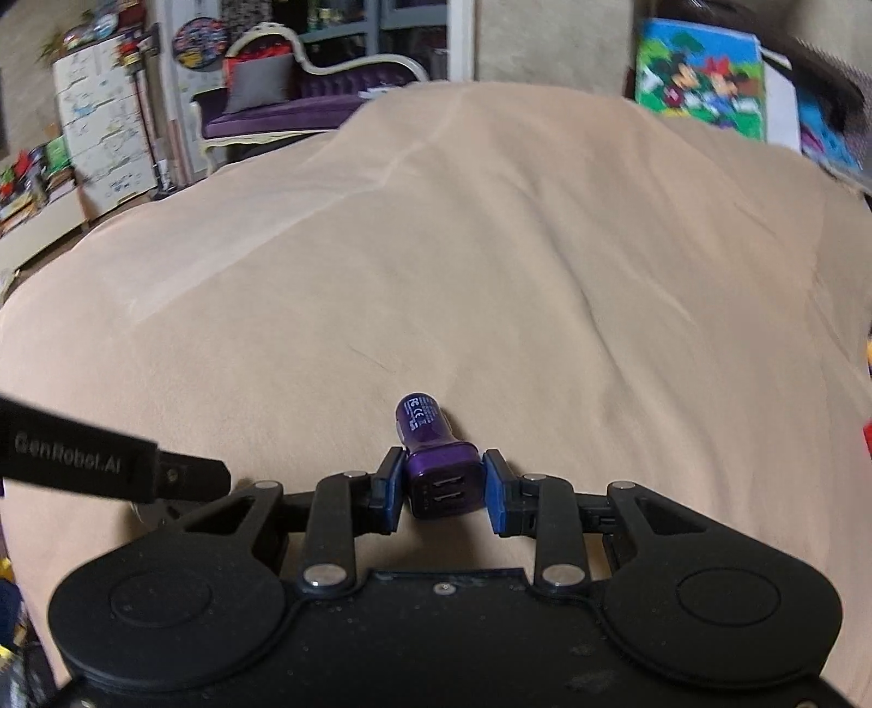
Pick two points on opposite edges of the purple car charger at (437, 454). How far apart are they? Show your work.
Actual size ≈ 2.1 cm
Edges: (406, 459), (477, 448)
Size in pixels = √((477 − 406)² + (459 − 448)²) = 72 px
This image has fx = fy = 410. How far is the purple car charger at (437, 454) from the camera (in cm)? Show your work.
Distance from the camera = focal length × actual size / size in pixels = 410 × 2.1 / 72 = 12.0 cm
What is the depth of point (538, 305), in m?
0.234
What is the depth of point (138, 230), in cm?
48.5
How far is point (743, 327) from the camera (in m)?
0.245
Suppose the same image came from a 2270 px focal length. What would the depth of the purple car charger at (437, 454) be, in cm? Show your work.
Distance from the camera = focal length × actual size / size in pixels = 2270 × 2.1 / 72 = 66.2 cm
